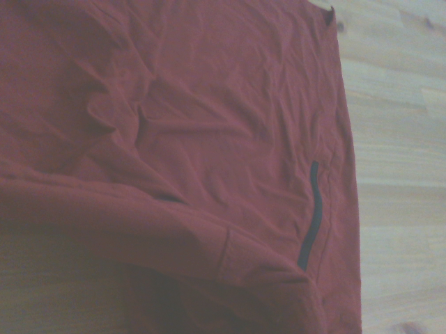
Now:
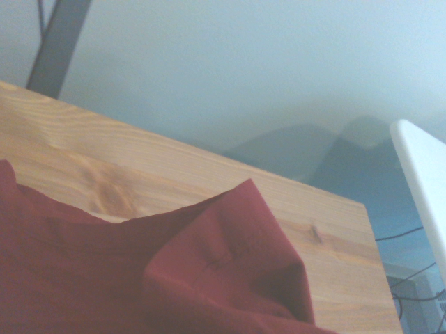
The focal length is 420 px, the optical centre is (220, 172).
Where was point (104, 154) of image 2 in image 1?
out of view
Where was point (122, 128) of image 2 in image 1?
out of view
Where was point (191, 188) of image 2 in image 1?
out of view
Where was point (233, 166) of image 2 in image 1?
out of view
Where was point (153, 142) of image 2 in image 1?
out of view
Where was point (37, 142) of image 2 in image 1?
out of view
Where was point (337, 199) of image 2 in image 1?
out of view
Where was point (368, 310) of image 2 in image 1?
out of view
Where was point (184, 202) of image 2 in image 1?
out of view
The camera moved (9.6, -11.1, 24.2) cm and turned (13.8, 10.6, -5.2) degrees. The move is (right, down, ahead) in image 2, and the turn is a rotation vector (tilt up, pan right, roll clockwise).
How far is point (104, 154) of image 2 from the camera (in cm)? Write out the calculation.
In image 1: out of view, so can't triangulate
Depth ≈ 32.2 cm
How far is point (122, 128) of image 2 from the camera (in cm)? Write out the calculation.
In image 1: out of view, so can't triangulate
Depth ≈ 34.6 cm
